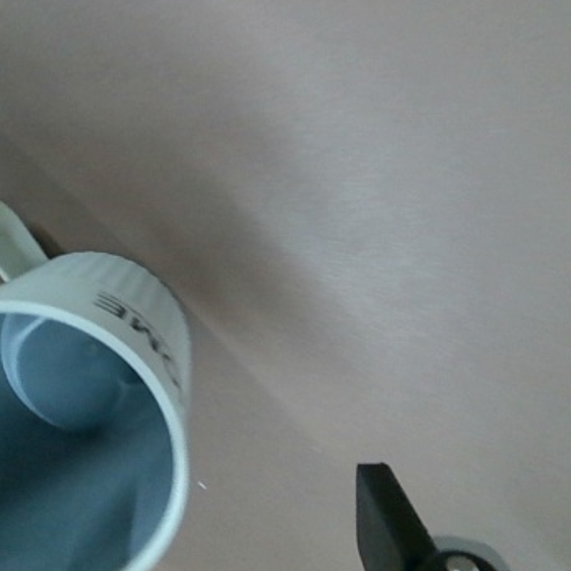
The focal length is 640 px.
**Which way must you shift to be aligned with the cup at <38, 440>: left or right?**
Left

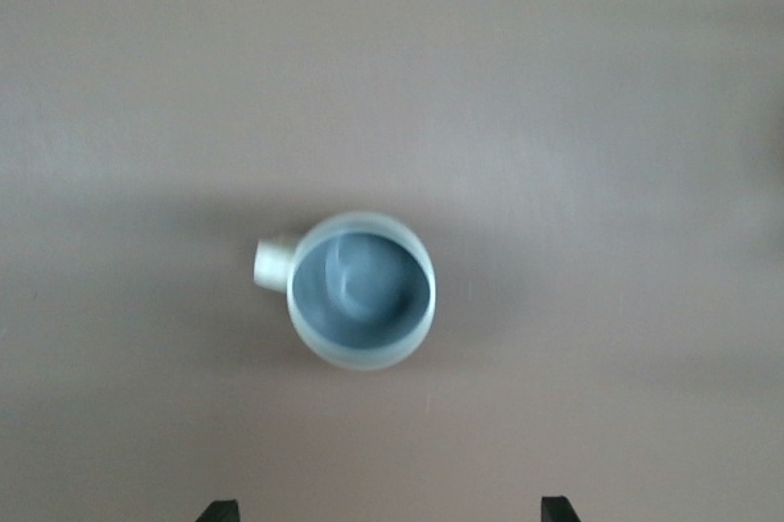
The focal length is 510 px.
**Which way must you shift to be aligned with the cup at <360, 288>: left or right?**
Left

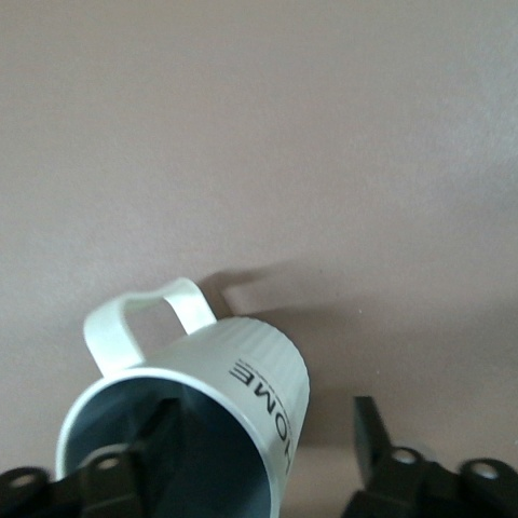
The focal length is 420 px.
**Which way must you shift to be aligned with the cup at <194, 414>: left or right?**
Left

